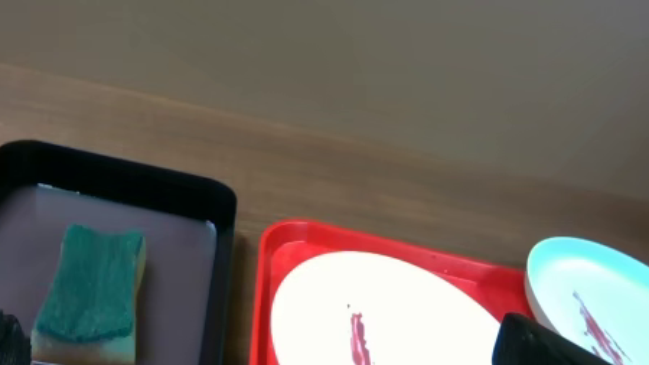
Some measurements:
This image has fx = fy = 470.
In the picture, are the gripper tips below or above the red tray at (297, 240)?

below

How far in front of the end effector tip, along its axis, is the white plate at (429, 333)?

18.9 centimetres

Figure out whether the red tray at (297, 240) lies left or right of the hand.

right

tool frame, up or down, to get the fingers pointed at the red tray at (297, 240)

down

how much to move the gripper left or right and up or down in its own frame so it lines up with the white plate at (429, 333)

right 12.4 centimetres / down 18.7 centimetres

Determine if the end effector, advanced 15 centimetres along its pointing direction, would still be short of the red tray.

yes

